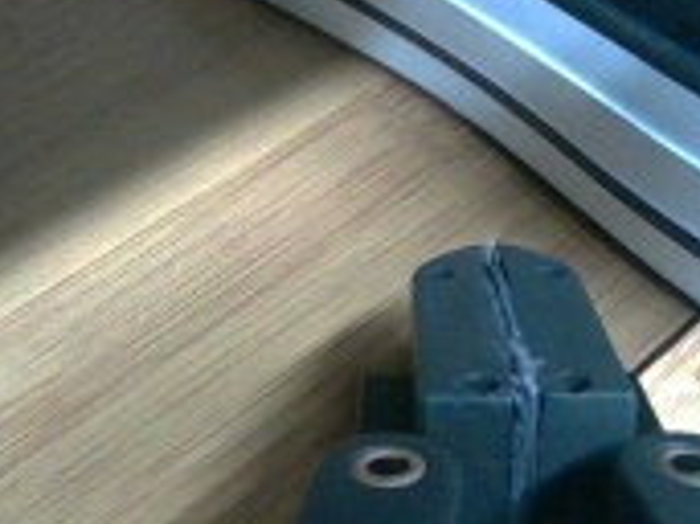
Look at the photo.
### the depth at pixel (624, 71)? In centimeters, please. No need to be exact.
11 cm or so.

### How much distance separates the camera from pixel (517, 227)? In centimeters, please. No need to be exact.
13 cm from the camera.

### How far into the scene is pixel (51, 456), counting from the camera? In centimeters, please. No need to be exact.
It's roughly 11 cm from the lens.

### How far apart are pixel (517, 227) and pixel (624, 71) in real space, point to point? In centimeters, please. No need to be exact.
About 3 cm apart.

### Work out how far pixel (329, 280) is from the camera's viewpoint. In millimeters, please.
122 mm, roughly.

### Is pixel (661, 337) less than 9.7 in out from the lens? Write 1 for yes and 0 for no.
1

